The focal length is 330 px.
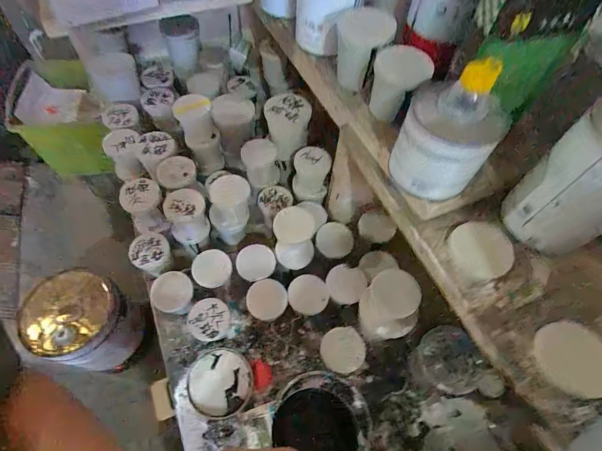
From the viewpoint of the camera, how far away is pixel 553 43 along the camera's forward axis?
14.16 inches

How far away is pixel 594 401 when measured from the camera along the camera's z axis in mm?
319

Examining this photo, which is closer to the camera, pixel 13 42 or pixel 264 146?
pixel 264 146

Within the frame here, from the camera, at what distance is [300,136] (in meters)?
0.654

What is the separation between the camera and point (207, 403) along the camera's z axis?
0.541 metres

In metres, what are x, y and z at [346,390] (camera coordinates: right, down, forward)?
(0.073, 0.272, 0.535)

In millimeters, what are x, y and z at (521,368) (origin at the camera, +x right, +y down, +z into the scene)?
(222, 145, 339)

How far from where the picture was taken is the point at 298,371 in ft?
1.878

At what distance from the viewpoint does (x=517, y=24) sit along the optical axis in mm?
338

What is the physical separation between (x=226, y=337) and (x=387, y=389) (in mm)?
302

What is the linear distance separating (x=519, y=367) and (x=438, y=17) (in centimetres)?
46.2

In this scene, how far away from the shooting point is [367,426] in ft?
1.681

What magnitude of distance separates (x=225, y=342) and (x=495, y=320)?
0.432 metres

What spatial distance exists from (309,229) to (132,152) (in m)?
0.364

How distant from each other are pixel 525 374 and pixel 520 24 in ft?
1.122

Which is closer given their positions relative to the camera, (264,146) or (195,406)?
(195,406)

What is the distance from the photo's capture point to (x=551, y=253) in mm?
387

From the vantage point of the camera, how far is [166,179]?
0.586 metres

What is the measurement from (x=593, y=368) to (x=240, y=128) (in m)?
0.629

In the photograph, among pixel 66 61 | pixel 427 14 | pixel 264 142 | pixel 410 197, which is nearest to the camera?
pixel 410 197

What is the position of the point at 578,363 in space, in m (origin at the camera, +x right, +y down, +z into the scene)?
(0.274, 0.137, 0.336)

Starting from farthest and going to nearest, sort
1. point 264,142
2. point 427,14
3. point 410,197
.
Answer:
point 264,142 → point 427,14 → point 410,197

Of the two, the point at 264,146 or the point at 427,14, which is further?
the point at 264,146
